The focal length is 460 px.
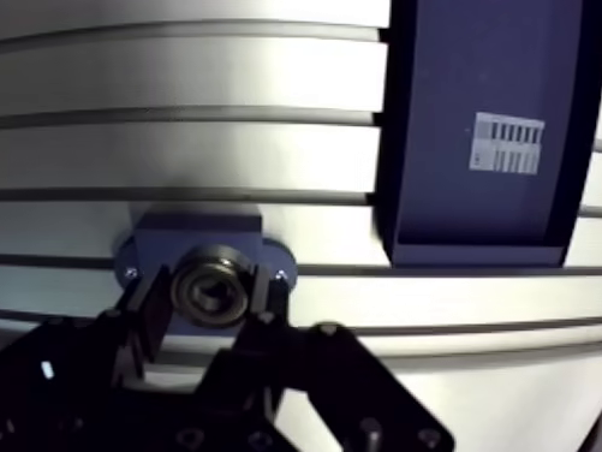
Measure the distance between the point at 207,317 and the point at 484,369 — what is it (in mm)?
248

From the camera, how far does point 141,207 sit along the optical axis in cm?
27.5

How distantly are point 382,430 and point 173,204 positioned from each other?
217mm

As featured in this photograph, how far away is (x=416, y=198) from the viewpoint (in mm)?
275

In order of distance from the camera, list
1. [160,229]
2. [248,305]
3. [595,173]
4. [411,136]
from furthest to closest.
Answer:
[595,173] → [160,229] → [411,136] → [248,305]

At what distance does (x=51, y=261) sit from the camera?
29.1cm

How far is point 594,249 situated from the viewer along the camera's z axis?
305mm

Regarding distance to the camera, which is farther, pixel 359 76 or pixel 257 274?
pixel 359 76

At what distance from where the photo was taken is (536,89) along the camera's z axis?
0.249 metres

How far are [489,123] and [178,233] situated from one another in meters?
0.195

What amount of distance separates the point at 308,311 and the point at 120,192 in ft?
0.483

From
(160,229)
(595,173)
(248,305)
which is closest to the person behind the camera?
(248,305)

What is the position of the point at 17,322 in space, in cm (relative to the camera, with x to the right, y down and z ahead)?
(-22.3, 7.5, 30.7)

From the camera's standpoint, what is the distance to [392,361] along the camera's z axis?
0.330 m

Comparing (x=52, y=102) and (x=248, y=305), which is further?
(x=52, y=102)

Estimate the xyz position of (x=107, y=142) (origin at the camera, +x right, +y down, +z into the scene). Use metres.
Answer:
(-0.116, -0.051, 0.257)

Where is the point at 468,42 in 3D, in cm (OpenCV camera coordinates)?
(9.6, -10.6, 23.8)

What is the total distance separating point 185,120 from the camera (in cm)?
25.7

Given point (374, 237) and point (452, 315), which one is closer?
point (374, 237)

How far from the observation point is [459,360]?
333 millimetres

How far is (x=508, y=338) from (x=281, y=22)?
0.937 ft

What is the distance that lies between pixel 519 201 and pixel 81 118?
284 mm

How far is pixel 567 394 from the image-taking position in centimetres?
35.1
